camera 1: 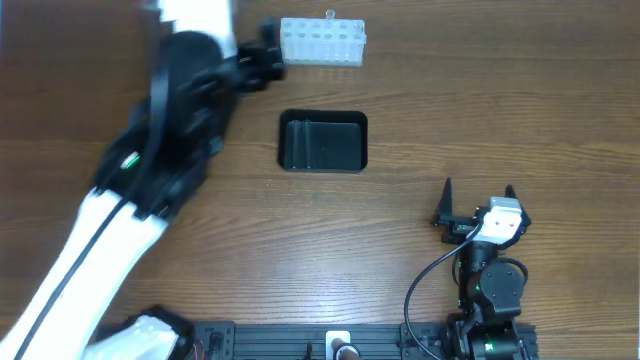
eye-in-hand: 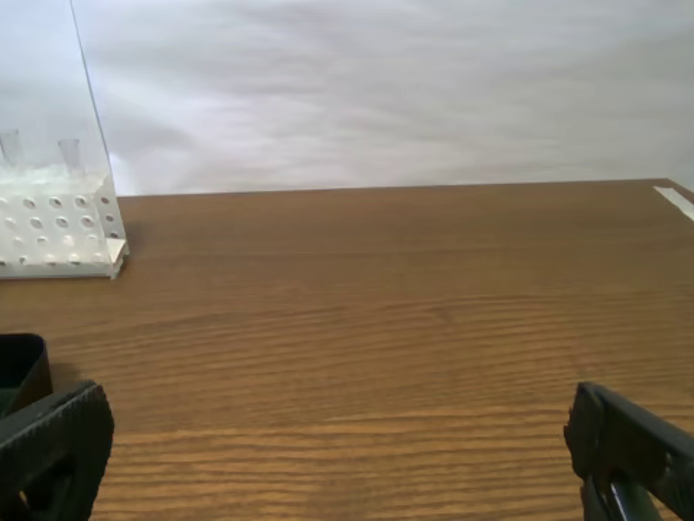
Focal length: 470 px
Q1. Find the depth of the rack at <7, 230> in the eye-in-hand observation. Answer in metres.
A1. 0.407

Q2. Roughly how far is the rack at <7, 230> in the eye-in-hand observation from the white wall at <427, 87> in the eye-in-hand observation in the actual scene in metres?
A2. 0.468

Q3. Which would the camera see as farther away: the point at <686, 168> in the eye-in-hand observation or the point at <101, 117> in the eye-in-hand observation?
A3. point at <686, 168> in the eye-in-hand observation

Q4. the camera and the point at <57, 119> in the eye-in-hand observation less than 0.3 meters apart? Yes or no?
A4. No.

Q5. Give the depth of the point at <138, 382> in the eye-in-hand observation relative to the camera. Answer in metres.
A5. 0.329

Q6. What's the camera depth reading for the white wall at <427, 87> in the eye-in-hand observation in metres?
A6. 0.576

